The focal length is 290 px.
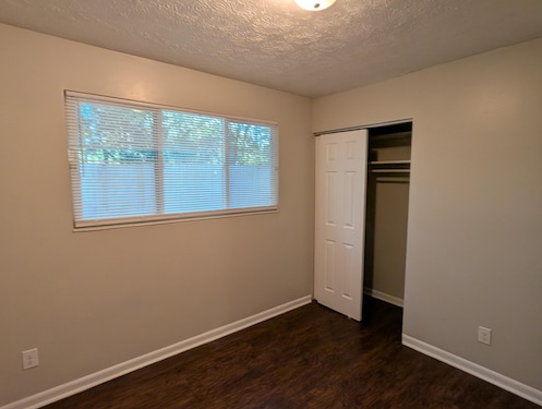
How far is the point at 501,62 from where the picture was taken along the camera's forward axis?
2.00m

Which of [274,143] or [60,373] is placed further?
[274,143]

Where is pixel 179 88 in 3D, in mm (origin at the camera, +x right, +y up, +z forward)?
(-765, 972, 2469)

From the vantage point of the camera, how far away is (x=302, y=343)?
2729 millimetres

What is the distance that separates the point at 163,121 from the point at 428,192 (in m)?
2.30

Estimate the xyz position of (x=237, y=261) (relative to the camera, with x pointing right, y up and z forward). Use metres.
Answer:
(-0.33, -0.57, 2.93)

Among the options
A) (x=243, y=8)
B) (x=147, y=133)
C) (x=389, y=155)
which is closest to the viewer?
(x=243, y=8)

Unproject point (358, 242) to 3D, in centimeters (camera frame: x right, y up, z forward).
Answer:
(93, -41, 305)

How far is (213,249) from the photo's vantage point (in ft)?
9.05

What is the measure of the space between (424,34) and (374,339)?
2573 millimetres

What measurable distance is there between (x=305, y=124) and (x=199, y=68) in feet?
4.54

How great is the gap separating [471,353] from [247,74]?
3.01 meters

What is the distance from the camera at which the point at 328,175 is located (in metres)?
3.32

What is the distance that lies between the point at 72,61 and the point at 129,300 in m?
1.77

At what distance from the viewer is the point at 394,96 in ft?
8.66

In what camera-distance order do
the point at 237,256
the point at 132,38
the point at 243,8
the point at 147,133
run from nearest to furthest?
the point at 243,8 < the point at 132,38 < the point at 147,133 < the point at 237,256

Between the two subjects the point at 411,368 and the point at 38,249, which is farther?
the point at 411,368

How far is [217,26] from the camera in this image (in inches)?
70.3

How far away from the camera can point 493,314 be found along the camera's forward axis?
2.12 meters

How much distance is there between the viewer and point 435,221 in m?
2.42

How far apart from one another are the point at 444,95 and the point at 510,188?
2.87ft

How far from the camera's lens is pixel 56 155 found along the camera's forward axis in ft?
6.49

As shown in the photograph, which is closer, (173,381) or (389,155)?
(173,381)
